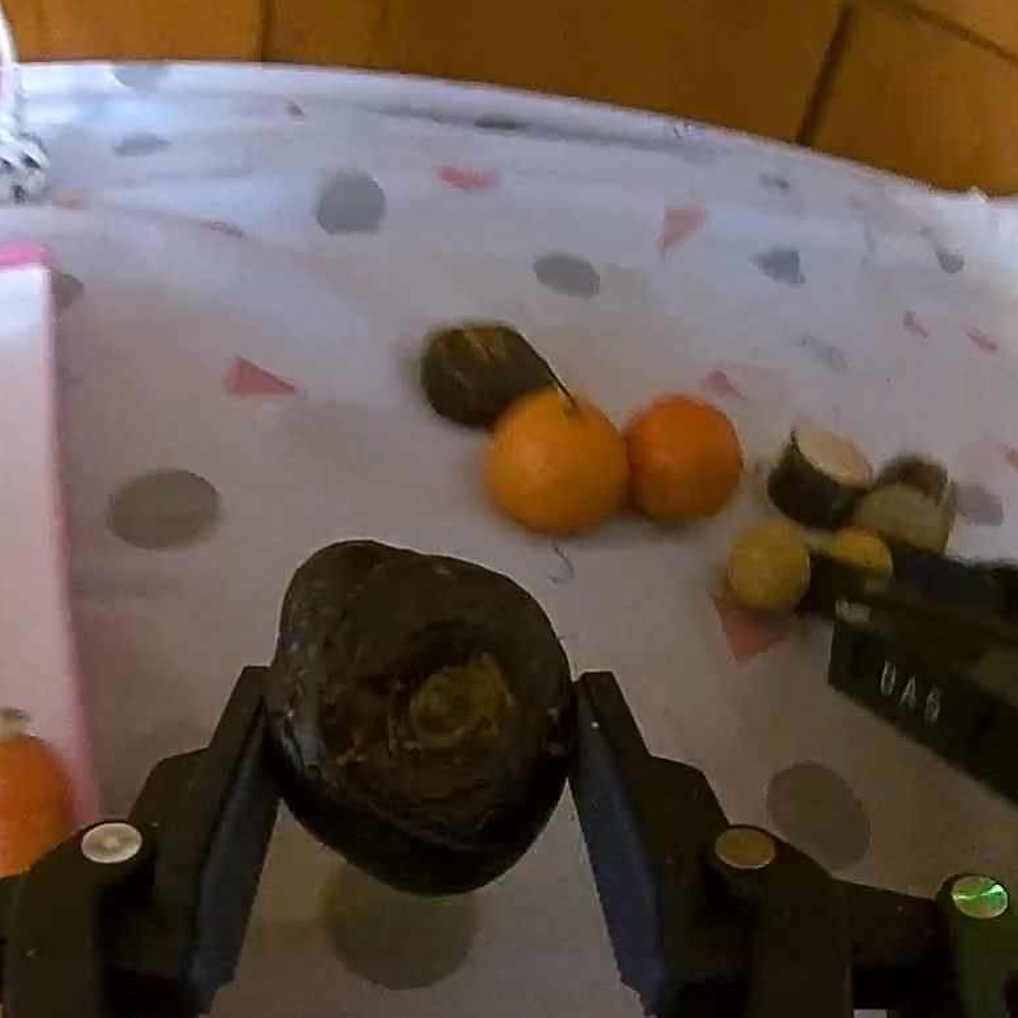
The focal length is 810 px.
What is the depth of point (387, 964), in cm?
13.4
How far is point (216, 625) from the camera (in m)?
0.19
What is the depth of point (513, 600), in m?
0.11
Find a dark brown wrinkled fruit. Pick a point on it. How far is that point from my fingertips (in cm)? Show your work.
Where the fingertips would meet: pixel (422, 684), depth ~ 13.1 cm
Dark brown wrinkled fruit: pixel (419, 712), depth ~ 10.0 cm
Forward = object depth - fingertip depth = 10.0 - 13.1 = -3.1 cm
Right of the fingertips ~ 0.0 cm
Down from the fingertips ~ -0.4 cm
Straight-line distance = sqrt(forward**2 + right**2 + down**2) = sqrt((-3.1)**2 + 0.0**2 + (-0.4)**2) = 3.1 cm
